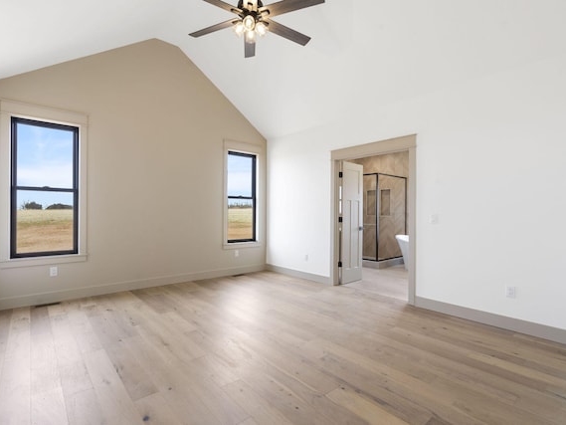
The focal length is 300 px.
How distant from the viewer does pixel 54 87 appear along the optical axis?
383 centimetres

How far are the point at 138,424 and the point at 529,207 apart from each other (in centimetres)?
375

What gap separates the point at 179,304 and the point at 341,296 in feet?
7.30

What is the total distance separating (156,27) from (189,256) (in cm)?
346

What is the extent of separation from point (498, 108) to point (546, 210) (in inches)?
44.8

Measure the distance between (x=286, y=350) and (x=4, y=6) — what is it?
3.57 m

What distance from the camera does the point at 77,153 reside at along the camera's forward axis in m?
4.08

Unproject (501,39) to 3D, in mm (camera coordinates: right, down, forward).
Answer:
(2089, -1656, 2936)

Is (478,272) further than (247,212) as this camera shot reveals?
No

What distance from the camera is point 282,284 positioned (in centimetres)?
496

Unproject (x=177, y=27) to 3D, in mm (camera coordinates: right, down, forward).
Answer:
(-1510, -2640, 4259)

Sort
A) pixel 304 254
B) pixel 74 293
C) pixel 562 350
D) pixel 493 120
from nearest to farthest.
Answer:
1. pixel 562 350
2. pixel 493 120
3. pixel 74 293
4. pixel 304 254

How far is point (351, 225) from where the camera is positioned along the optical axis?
5.27 metres

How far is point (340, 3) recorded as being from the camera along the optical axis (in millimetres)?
3185

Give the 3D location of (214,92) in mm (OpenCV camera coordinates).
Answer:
(-1226, -2138, 5322)

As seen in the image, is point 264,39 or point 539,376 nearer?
point 539,376

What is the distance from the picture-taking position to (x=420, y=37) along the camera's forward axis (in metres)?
3.19

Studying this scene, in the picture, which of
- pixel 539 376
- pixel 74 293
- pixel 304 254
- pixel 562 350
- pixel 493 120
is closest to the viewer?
pixel 539 376

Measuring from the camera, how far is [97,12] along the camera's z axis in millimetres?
2959

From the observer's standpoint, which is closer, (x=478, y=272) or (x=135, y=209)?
(x=478, y=272)

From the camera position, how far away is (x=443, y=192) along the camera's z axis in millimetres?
3664

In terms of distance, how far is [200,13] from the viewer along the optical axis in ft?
12.6

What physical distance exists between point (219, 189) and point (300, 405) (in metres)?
4.08
